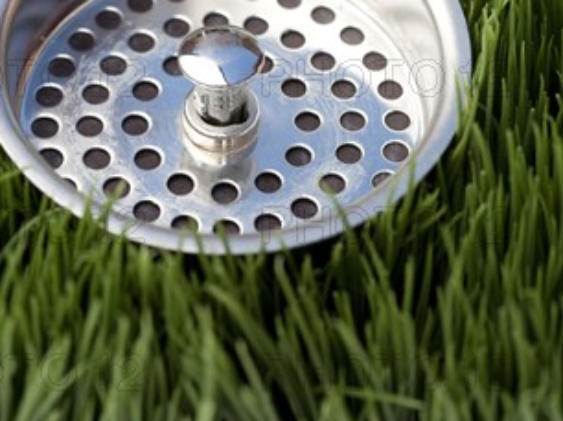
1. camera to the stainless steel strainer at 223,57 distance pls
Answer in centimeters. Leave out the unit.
37.4
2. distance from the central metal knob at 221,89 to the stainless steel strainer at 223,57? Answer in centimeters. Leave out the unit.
0.5
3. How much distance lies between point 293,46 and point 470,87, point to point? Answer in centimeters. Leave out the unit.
4.0
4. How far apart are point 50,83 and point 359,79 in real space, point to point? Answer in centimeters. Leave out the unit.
5.2
